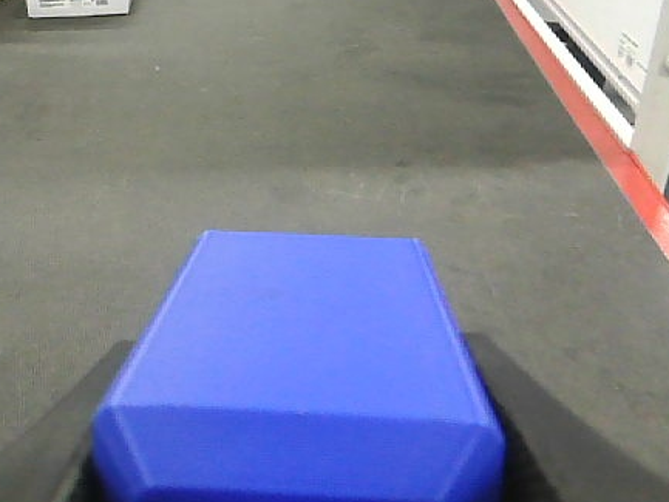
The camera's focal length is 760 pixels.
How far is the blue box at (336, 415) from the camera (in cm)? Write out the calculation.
Physical size ≈ 4.6 cm
Edge pixels: (96, 415), (493, 415)
Size in pixels = 493 − 96 = 397 px
Distance = focal length × physical size ÷ size in pixels = 760 × 4.6 ÷ 397 = 8.8 cm
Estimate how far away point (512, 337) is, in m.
0.495
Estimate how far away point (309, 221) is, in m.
0.623
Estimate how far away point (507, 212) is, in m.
0.627
